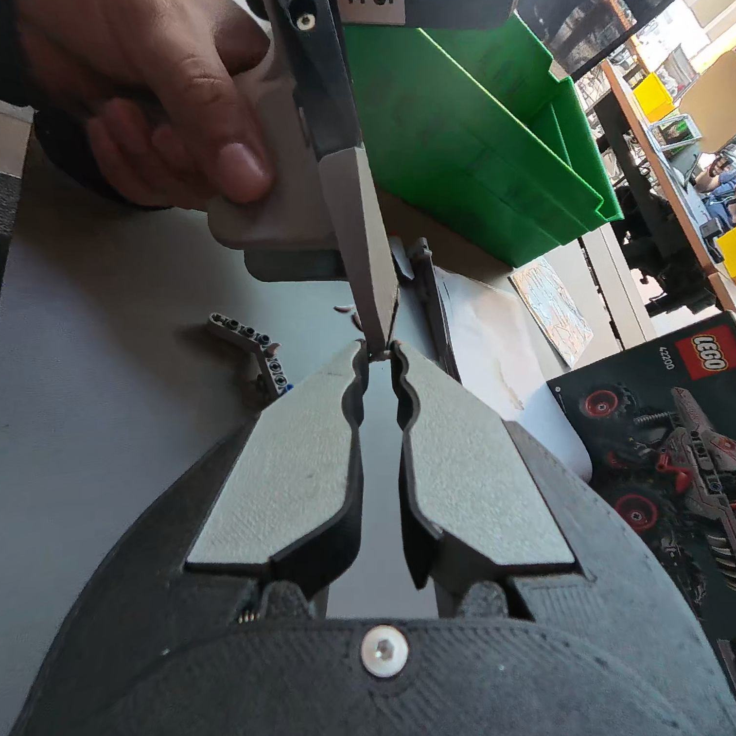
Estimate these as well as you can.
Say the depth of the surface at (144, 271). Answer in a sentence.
By my estimate, the surface at (144, 271) is 189 millimeters from the camera.

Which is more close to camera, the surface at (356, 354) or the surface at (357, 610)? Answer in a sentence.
Of the surface at (357, 610) and the surface at (356, 354), the one nearer the lens is the surface at (356, 354).

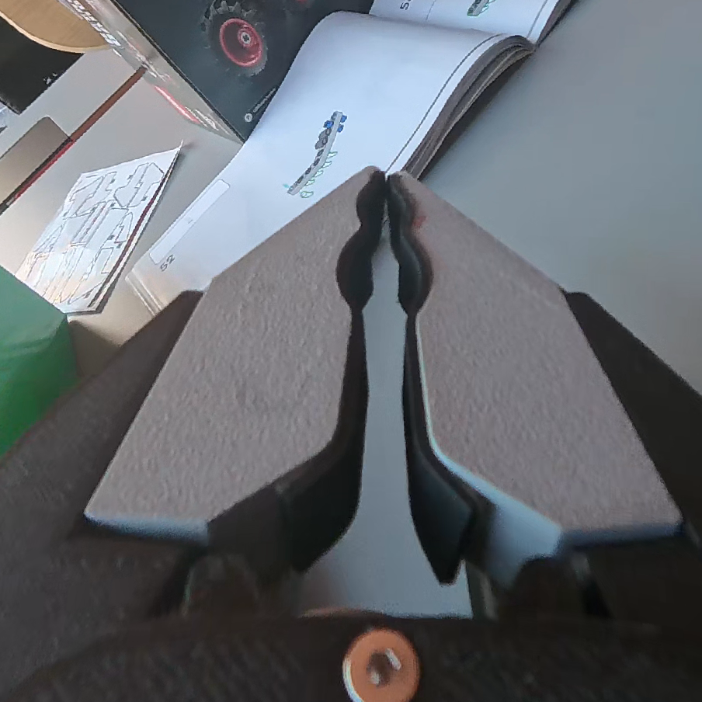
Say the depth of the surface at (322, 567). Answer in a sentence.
By my estimate, the surface at (322, 567) is 192 millimeters from the camera.

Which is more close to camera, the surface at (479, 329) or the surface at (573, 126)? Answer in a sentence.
Of the surface at (573, 126) and the surface at (479, 329), the one nearer the lens is the surface at (479, 329).

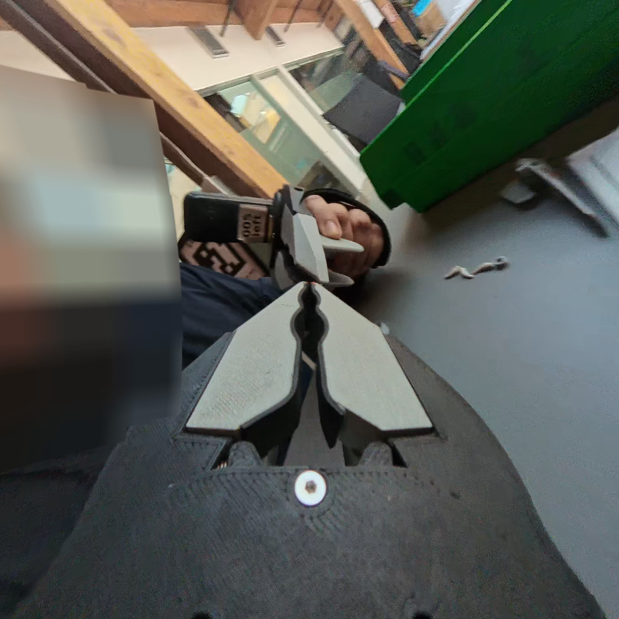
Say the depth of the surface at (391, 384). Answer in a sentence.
By my estimate, the surface at (391, 384) is 76 millimeters from the camera.

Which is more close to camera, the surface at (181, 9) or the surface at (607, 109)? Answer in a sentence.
Of the surface at (607, 109) and the surface at (181, 9), the one nearer the lens is the surface at (607, 109).

